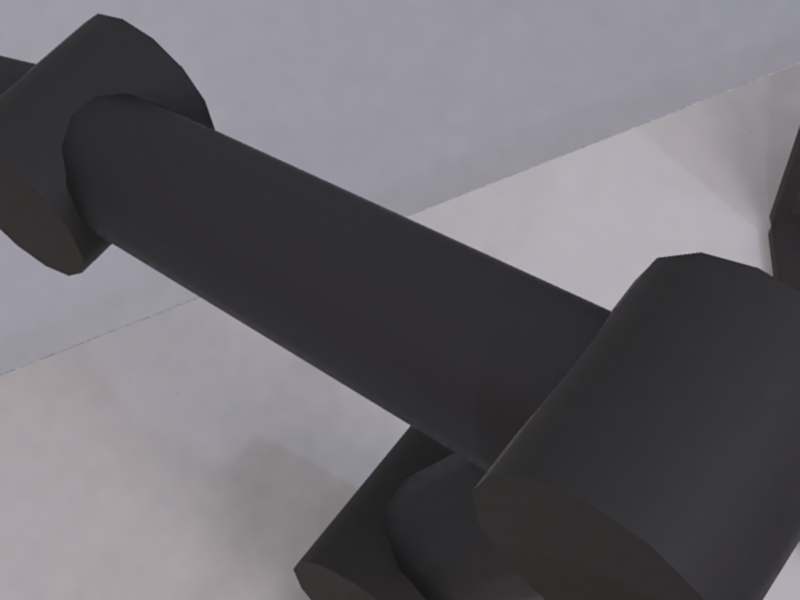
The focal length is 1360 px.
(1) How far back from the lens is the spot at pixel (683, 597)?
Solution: 37.0 cm
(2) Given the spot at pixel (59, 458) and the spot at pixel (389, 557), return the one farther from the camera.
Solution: the spot at pixel (59, 458)
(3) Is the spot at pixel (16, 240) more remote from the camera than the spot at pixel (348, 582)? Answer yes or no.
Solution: yes
